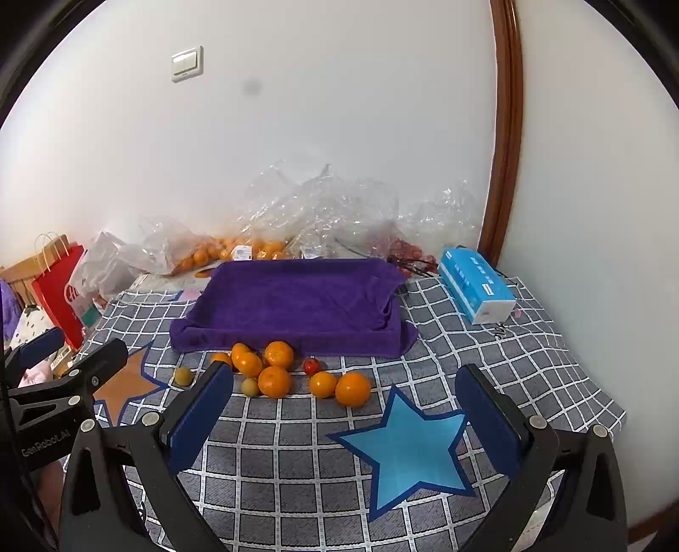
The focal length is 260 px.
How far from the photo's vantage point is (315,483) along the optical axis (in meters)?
0.21

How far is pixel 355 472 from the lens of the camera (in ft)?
0.73

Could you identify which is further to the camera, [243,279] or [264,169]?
[264,169]

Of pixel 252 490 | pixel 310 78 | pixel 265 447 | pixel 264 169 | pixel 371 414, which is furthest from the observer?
pixel 264 169

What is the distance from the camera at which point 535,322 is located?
409 millimetres

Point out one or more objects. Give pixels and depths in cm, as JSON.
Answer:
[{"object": "small red tomato", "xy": [311, 365], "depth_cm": 33.0}, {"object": "blue tissue pack", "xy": [475, 287], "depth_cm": 39.2}, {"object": "blue star", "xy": [408, 450], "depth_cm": 24.0}, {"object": "purple towel", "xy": [293, 299], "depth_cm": 46.0}]

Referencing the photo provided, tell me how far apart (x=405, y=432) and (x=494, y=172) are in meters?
0.66

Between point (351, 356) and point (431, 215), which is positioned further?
point (431, 215)

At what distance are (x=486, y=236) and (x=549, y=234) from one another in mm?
220

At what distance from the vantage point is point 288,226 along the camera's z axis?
0.56 m

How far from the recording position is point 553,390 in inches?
10.57

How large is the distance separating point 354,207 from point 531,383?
398 millimetres

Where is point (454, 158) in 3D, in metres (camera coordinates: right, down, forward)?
(0.280, -0.333, 0.562)

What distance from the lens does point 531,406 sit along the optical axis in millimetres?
262

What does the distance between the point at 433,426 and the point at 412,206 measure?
0.52 m

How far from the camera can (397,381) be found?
1.053 feet

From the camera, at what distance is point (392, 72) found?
438mm

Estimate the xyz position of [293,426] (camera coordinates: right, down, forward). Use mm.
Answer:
(-58, 158, 268)
